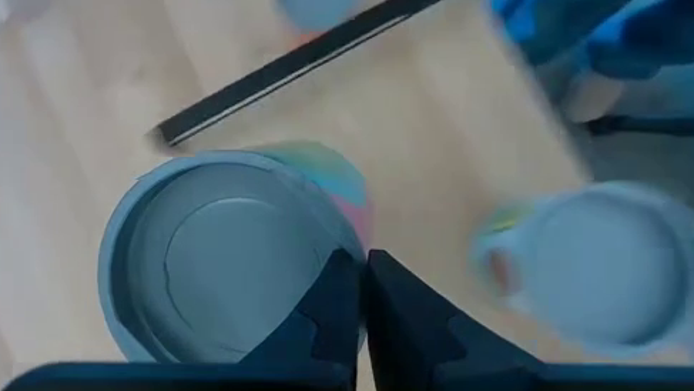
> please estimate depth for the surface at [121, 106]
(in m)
0.422
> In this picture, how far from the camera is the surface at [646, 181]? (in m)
1.166
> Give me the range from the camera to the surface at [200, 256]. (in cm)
12.0
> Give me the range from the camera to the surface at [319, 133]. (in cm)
26.7
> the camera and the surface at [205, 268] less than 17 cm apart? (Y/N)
Y
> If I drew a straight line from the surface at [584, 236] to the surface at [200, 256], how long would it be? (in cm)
14.7
